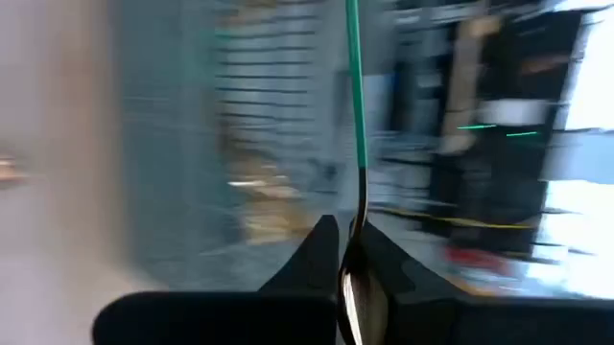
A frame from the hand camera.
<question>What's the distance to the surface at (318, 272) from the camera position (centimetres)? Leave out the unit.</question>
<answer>6.5</answer>
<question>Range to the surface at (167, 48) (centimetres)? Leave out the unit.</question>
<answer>29.8</answer>
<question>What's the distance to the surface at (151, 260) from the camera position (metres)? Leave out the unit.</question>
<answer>0.321</answer>
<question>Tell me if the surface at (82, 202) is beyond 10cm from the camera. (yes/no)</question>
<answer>yes</answer>
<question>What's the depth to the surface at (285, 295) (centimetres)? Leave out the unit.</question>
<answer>3.4</answer>
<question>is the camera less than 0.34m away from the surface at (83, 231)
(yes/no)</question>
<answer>yes</answer>
